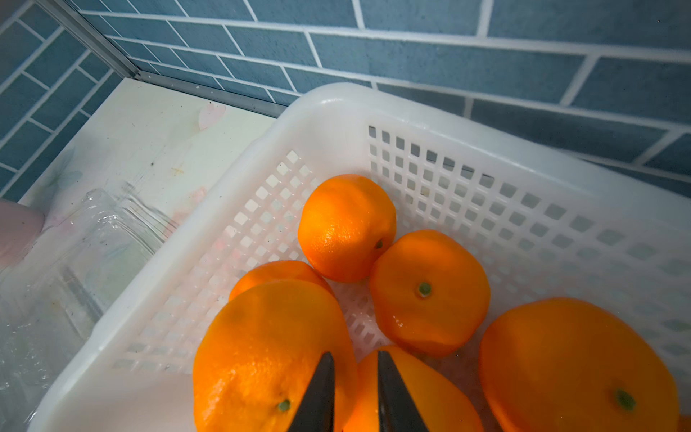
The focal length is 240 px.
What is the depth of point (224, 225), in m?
0.152
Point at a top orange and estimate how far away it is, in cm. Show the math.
Position in the image: (346, 231)
Opposite edges: (314, 268), (377, 184)
Size in pixels = √((377 - 314)² + (268 - 184)²) = 105 px
Physical size ≈ 7.1 cm
Distance = focal length × physical size / size in pixels = 240 × 7.1 / 105 = 16.2 cm
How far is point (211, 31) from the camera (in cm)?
30.0
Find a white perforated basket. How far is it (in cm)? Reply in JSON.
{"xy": [565, 228], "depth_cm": 11.6}
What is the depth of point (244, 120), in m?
0.361
